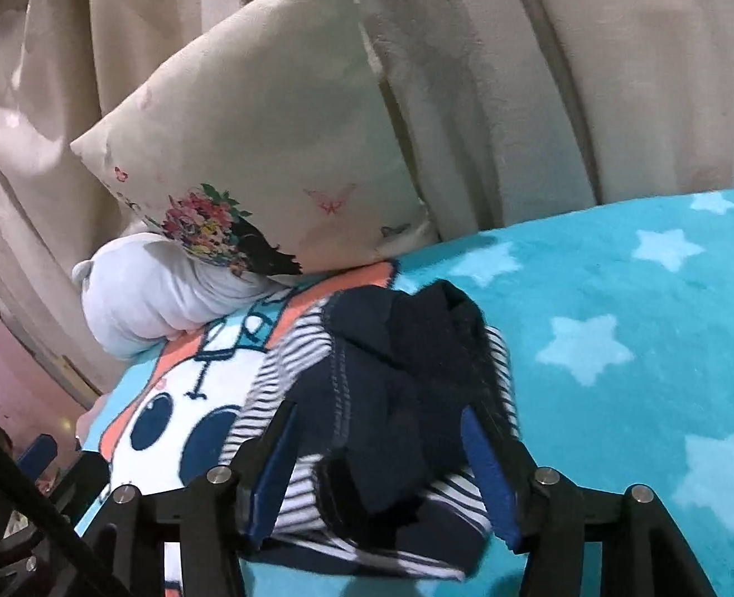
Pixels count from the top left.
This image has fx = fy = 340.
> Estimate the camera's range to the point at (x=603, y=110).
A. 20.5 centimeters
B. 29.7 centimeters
A. 20.5 centimeters
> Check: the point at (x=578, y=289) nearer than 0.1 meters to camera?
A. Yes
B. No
B. No
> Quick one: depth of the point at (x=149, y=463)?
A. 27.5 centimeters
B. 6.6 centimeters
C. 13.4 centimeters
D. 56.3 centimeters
A. 27.5 centimeters
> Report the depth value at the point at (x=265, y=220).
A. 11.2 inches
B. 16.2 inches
A. 11.2 inches
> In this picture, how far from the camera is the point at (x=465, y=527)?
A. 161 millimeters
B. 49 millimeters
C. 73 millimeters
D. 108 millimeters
D. 108 millimeters
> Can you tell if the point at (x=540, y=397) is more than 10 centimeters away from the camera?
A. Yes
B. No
A. Yes
